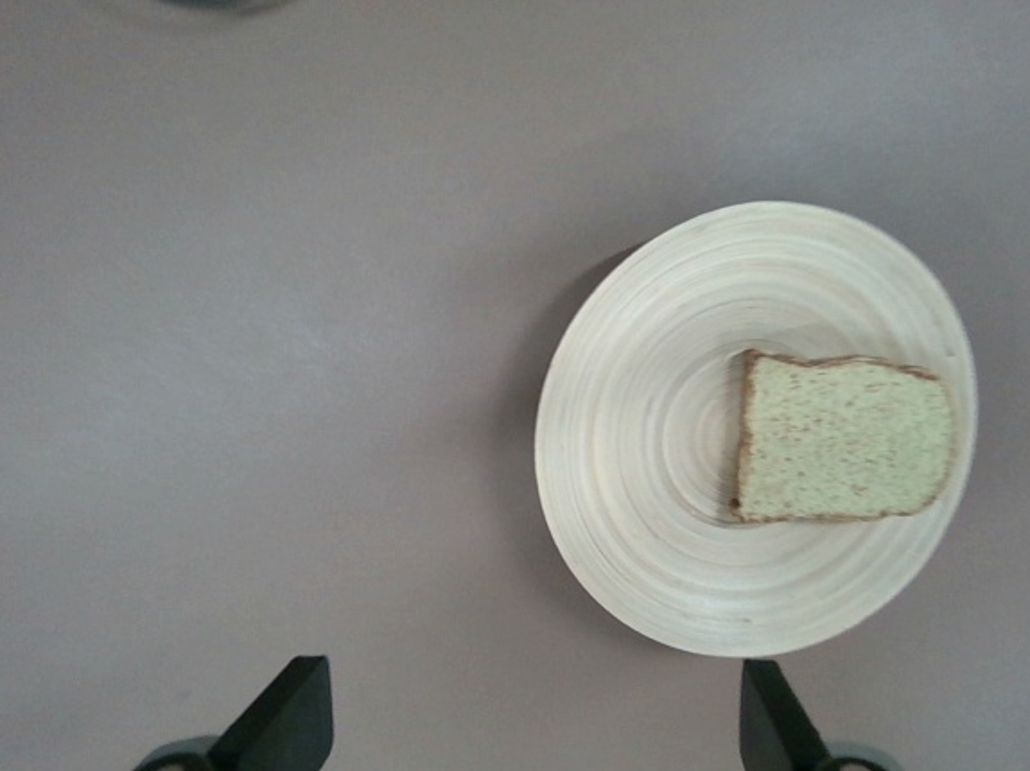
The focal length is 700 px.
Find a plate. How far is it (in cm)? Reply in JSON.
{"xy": [628, 431], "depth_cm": 46.5}
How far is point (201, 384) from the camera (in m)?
0.431
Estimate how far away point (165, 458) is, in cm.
43.5
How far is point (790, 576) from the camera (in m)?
0.499
